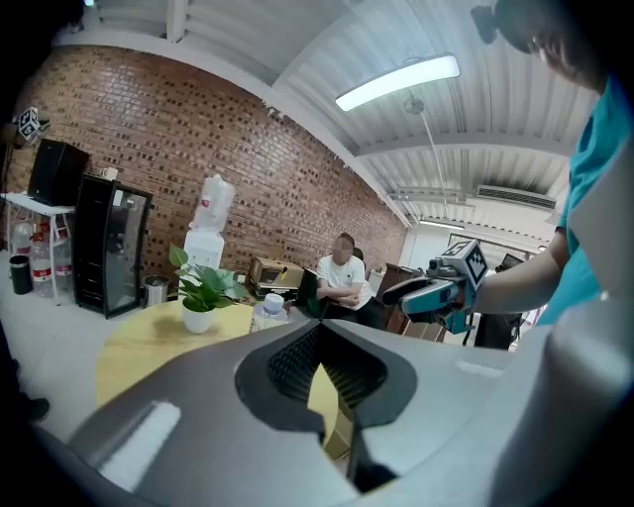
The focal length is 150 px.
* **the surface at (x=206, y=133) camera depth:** 125 cm.
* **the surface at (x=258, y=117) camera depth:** 155 cm.
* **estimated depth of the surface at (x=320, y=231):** 270 cm.
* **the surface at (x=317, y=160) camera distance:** 232 cm.
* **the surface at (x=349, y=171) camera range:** 283 cm.
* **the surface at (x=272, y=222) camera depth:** 210 cm.
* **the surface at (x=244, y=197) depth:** 177 cm.
